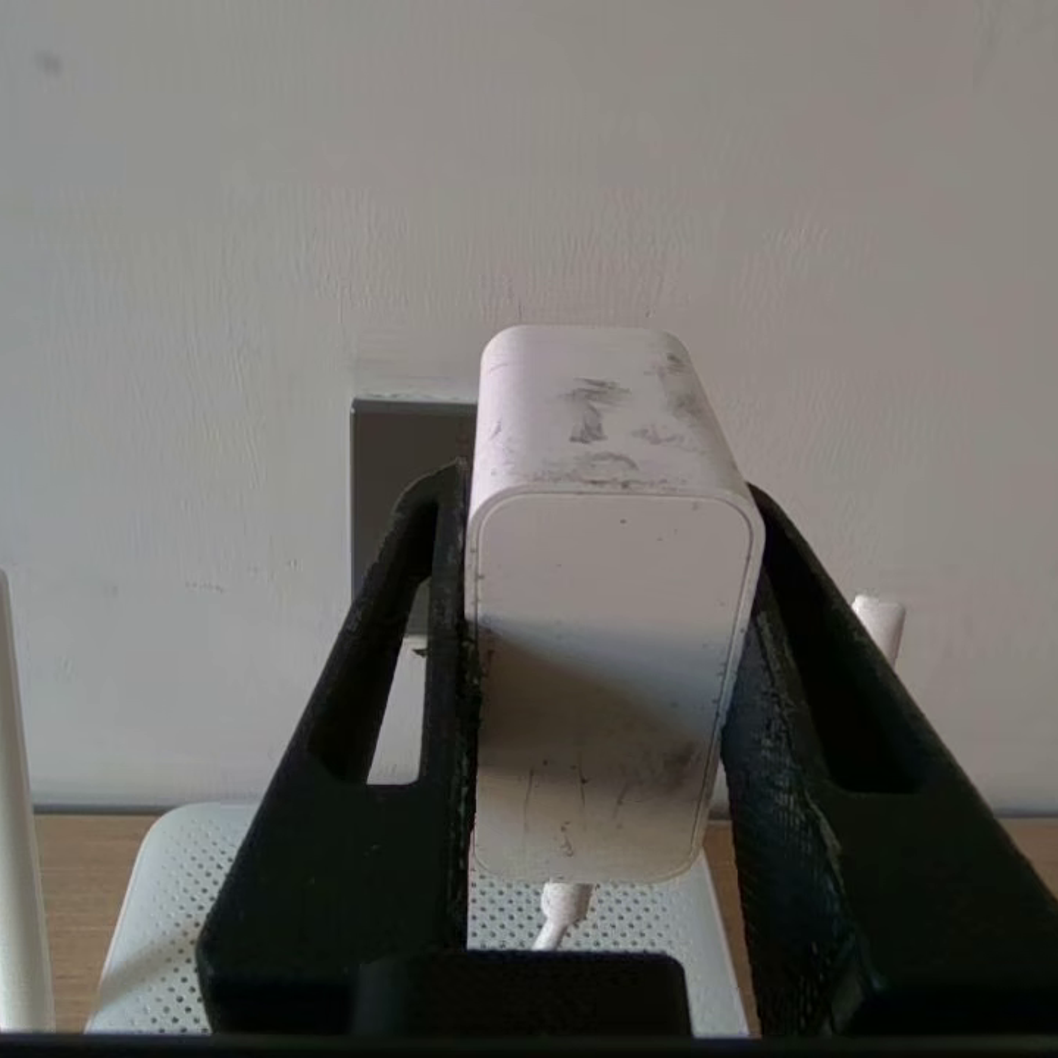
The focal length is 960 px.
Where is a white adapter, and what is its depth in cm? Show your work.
Position in the image: (616, 523)
Opposite edges: (466, 600), (750, 610)
Size in the image = √((750 − 466)² + (610 − 600)²) = 284 px
Actual size ≈ 2.9 cm
Depth = focal length × actual size / size in the image = 960 × 2.9 / 284 = 9.8 cm
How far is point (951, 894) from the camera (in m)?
0.07
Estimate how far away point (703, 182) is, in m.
0.27
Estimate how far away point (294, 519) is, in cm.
30.8
